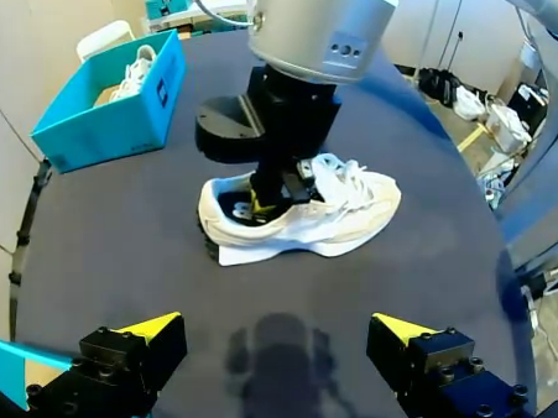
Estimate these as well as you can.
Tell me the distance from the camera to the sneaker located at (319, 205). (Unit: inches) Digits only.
11.3
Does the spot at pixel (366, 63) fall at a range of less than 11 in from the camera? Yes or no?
Yes
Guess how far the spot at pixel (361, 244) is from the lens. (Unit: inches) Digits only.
14.7
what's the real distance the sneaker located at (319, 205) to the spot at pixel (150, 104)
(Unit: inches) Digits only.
14.4
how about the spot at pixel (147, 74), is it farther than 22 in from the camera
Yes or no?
No
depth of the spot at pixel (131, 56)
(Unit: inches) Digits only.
23.3
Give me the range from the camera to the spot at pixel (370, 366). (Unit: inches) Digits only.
11.0
